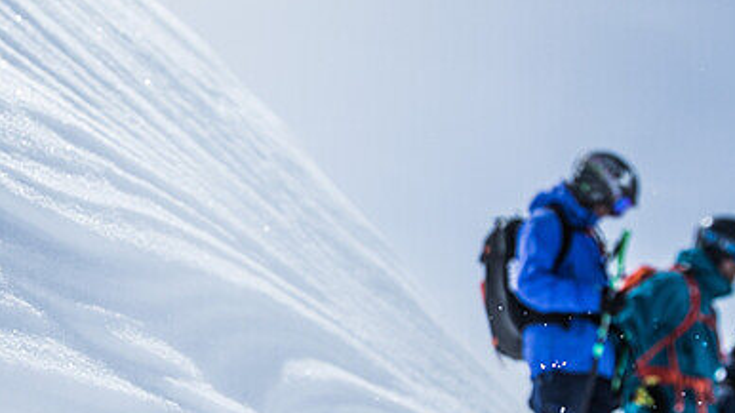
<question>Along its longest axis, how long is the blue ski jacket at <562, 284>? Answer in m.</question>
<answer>Somewhere around 0.67 m.</answer>
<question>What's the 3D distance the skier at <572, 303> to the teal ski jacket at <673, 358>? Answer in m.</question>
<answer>It's about 0.60 m.</answer>
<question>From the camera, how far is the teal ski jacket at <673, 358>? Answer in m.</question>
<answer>Roughly 3.82 m from the viewpoint.</answer>
